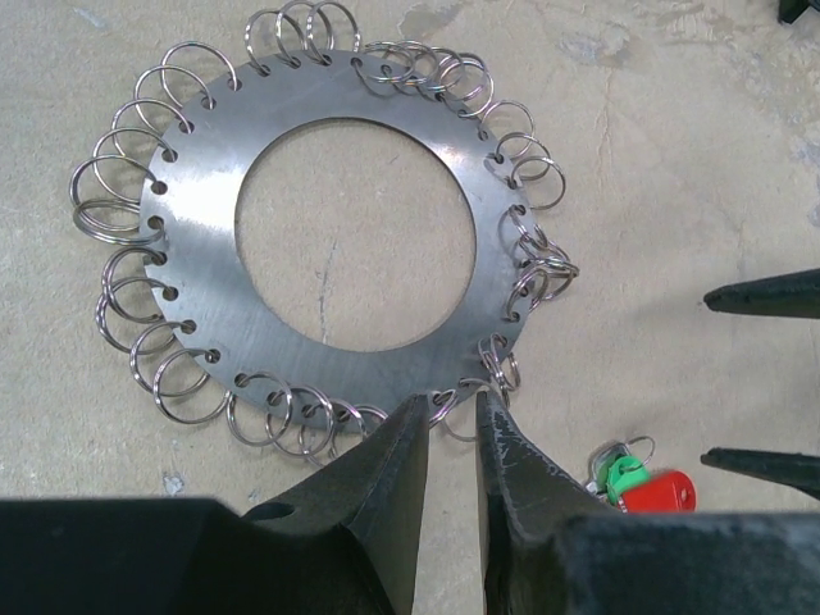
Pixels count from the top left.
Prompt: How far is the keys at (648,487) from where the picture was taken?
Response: Approx. 22 centimeters.

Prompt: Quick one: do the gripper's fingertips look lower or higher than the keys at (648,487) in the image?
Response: Higher.

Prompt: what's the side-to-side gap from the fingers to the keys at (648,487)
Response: Right by 7 centimeters.

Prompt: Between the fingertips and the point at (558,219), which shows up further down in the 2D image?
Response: The fingertips.

